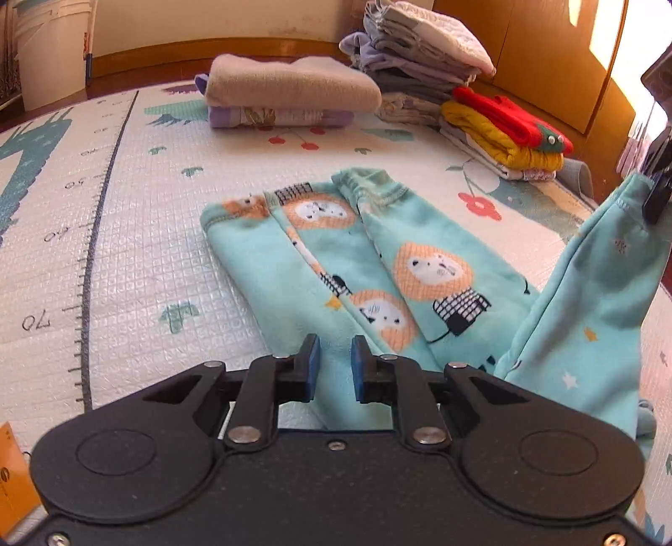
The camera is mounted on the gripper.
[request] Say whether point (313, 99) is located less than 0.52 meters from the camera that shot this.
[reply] yes
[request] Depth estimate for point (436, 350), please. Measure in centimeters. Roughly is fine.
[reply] 17 centimeters
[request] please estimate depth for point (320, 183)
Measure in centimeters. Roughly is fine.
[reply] 28 centimeters
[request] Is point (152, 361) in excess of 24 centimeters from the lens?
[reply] no
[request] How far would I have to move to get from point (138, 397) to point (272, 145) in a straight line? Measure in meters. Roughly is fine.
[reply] 0.37 meters
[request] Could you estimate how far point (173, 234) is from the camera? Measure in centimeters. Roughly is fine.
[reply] 23 centimeters
